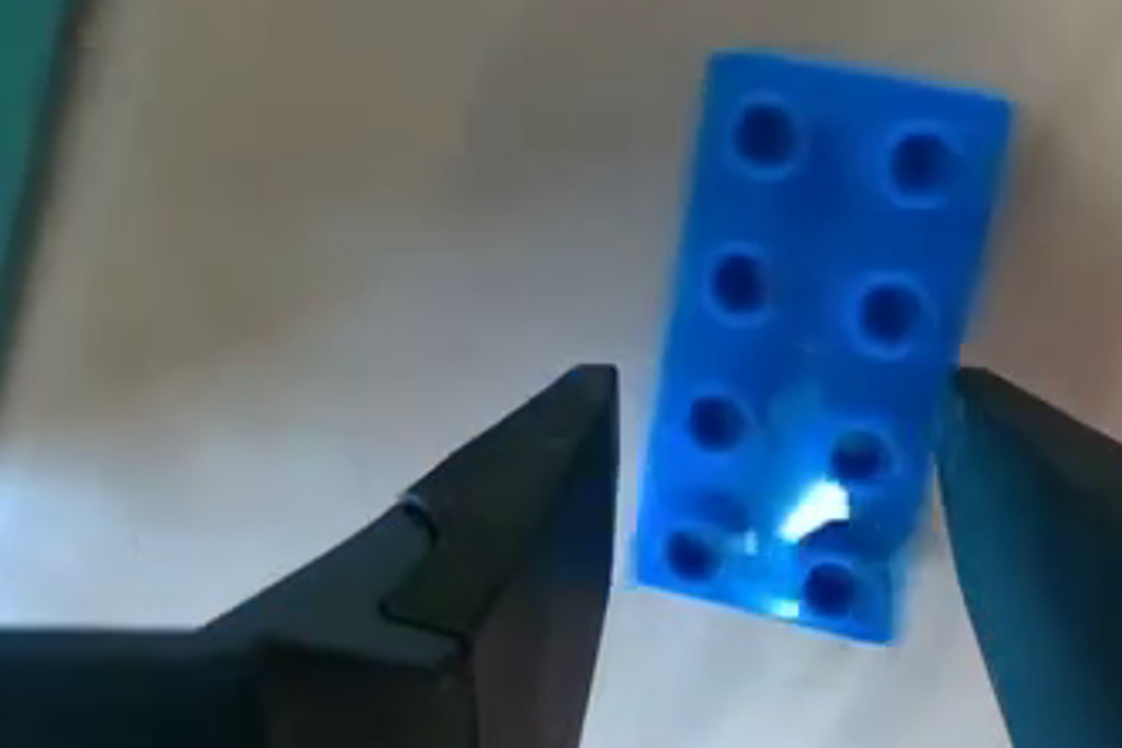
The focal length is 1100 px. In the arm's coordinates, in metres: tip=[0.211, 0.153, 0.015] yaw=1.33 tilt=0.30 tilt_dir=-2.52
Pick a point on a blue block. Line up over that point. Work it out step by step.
Blue block: pixel (850, 156)
Going straight down, the gripper lands at: (804, 409)
Gap right in the picture ≈ 0.004 m
Gap up in the picture ≈ 0.027 m
Picture right, in the arm's axes = (cos(yaw), sin(yaw)) = (cos(1.33), sin(1.33)) = (0.238, 0.971)
Picture up, in the arm's axes = (-sin(yaw), cos(yaw)) = (-0.971, 0.238)
Move = gap right × picture right + gap up × picture up = 0.004 × (0.238, 0.971) + 0.027 × (-0.971, 0.238) = (-0.025, 0.010) m
New position = tip + move = (0.211, 0.153) + (-0.025, 0.010) = (0.186, 0.163) m
Distance to move = √((-0.025)² + 0.010²) = 0.027 m
Lined up before moving (within 0.02 m)? 0.027 ≥ 0.02, so no
